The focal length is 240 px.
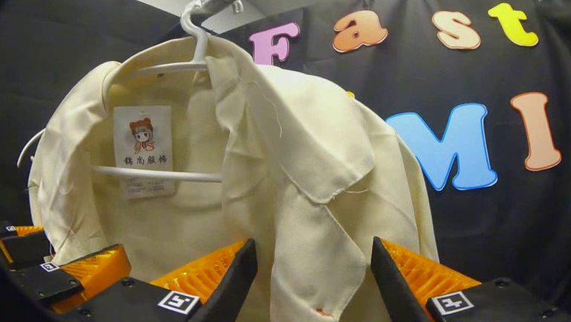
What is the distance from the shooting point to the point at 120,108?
0.161 meters

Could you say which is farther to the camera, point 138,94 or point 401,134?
point 401,134

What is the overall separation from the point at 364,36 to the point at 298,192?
893 mm

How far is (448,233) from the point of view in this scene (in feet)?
1.855

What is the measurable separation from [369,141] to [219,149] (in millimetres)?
119

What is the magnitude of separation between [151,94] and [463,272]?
2.907ft

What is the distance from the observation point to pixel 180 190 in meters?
0.206

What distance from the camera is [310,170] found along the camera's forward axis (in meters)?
0.133

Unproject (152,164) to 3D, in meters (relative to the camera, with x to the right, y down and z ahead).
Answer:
(-0.117, 0.006, 0.187)

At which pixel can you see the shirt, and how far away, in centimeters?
(255,181), 15.0 centimeters

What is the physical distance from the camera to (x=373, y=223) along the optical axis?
0.151 meters

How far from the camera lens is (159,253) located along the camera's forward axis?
0.194 metres

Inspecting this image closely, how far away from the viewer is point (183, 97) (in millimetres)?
192

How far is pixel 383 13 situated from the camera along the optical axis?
73.6cm

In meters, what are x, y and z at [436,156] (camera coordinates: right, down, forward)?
(0.448, -0.007, 0.606)

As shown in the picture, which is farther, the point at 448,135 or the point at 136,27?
the point at 136,27

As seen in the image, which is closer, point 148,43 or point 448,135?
point 448,135

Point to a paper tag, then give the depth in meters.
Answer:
(142, 151), 0.180 meters

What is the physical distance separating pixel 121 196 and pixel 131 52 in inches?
42.76
